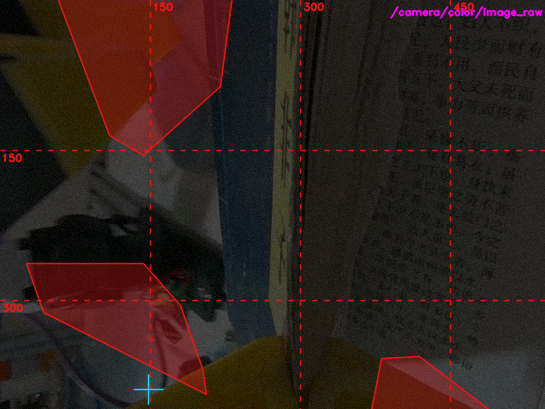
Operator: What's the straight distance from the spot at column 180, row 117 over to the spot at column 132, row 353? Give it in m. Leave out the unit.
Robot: 0.373
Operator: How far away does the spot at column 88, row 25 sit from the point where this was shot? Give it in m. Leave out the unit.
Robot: 0.190
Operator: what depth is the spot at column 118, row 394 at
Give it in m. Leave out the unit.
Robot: 0.690
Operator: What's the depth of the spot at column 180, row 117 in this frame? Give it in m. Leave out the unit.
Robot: 0.435
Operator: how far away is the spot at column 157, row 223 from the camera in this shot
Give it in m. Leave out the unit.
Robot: 0.542
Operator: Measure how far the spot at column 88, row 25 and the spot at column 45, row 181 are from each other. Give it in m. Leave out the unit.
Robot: 0.087
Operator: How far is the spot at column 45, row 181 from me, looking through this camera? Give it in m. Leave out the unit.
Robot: 0.136
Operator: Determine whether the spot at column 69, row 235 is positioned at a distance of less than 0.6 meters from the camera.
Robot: yep
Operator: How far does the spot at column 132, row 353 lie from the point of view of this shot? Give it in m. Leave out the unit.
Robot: 0.644
